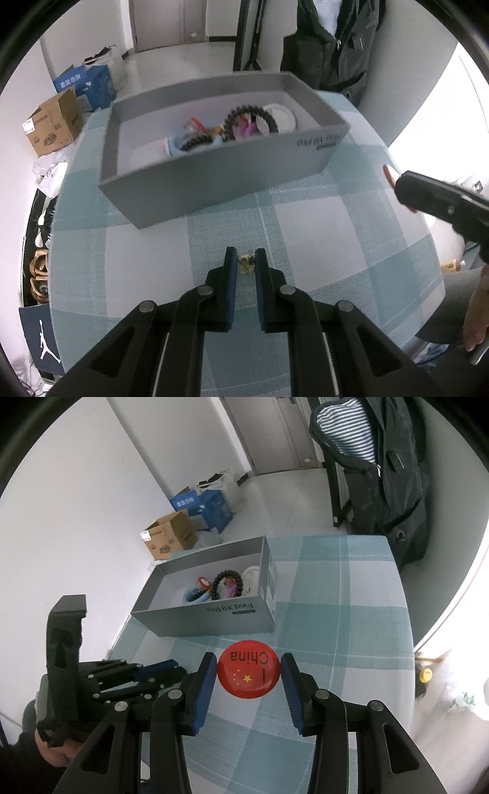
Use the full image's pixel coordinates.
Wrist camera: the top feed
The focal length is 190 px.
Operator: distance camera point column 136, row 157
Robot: 159 millimeters
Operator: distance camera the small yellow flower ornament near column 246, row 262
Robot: 124 millimeters
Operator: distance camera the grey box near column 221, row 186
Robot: 130 millimeters
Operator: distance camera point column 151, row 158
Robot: 161 millimeters
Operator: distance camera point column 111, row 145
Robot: 107 millimeters
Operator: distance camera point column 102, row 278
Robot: 108 millimeters
